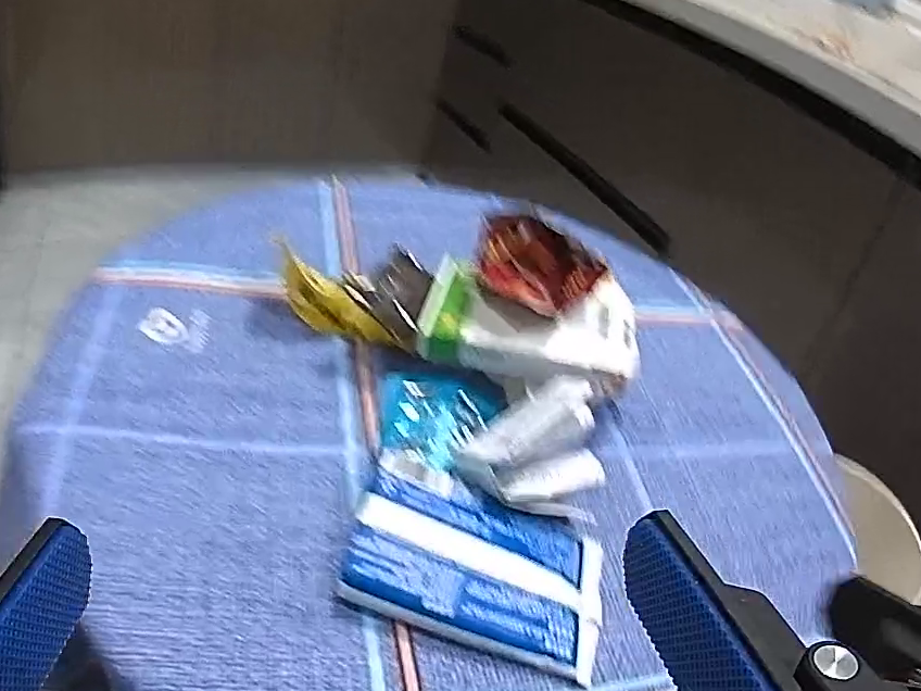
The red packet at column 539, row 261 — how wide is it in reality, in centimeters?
roughly 7.6 centimeters
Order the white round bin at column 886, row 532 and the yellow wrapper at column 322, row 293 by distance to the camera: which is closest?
the yellow wrapper
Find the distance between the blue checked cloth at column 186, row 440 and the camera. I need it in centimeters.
roughly 34.9 centimeters
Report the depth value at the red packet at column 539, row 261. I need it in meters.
roughly 0.389 meters
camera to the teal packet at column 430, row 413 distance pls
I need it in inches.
roughly 15.4 inches
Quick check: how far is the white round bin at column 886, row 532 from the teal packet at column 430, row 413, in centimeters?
roughly 53.8 centimeters
